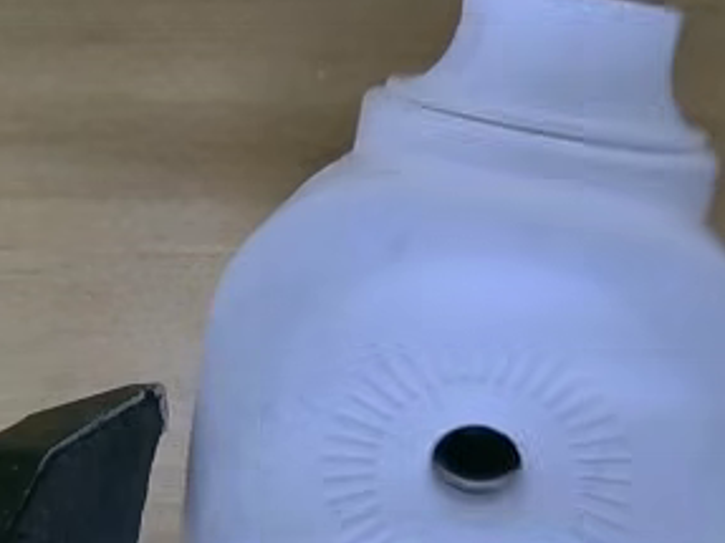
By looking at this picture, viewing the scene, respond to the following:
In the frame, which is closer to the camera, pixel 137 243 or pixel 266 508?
pixel 266 508

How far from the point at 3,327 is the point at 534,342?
3.59 inches

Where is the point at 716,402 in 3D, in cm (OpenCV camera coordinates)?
(3.3, 1.2, 8.8)

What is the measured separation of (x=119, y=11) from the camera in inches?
5.25

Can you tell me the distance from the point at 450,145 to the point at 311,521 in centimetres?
3.8

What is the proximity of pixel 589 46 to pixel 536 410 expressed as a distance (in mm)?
34

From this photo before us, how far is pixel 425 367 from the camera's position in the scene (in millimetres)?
89

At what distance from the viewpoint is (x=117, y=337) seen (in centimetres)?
14.5

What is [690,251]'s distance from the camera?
0.087 m

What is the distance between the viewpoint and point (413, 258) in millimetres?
88

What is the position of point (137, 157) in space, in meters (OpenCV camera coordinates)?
(-0.031, -0.015, 0.138)

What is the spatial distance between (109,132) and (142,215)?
12 mm

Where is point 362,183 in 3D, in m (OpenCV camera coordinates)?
(0.000, -0.008, 0.092)

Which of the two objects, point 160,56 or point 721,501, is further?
point 160,56

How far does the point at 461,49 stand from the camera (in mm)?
96

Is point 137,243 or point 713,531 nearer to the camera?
point 713,531

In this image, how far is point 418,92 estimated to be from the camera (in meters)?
0.096

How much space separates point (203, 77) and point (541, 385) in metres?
0.069

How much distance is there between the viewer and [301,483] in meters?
0.094

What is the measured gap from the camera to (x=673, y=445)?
88 mm
